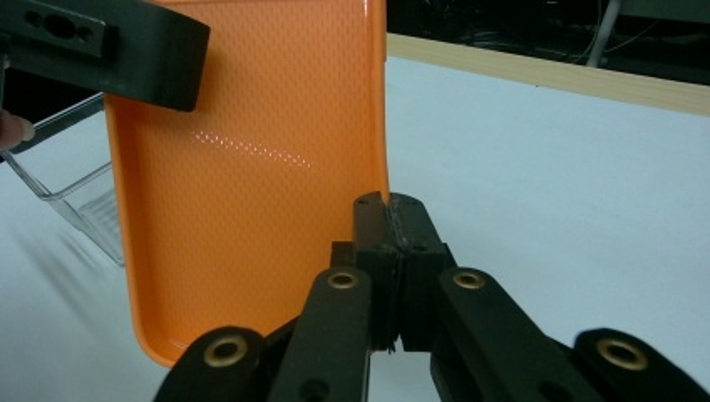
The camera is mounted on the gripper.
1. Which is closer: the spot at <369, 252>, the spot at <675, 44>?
the spot at <369, 252>
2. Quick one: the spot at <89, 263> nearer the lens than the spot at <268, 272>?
no
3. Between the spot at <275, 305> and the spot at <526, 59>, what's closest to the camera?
the spot at <275, 305>
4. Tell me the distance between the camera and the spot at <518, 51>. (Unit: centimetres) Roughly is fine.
about 162 cm
